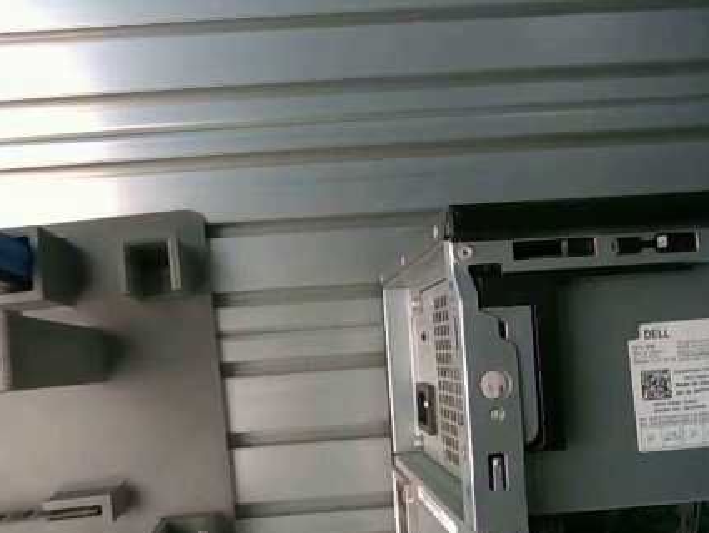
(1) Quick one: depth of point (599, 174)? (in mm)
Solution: Looking through the camera, point (599, 174) is about 396 mm away.
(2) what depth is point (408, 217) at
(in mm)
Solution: The depth of point (408, 217) is 383 mm.
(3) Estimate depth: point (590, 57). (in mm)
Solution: Looking through the camera, point (590, 57) is about 405 mm away.
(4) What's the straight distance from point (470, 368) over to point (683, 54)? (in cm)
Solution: The distance from point (470, 368) to point (683, 54) is 30.4 cm.
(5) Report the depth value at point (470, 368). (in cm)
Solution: Looking through the camera, point (470, 368) is about 20.3 cm away.
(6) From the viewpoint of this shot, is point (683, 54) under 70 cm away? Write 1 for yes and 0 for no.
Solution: 1
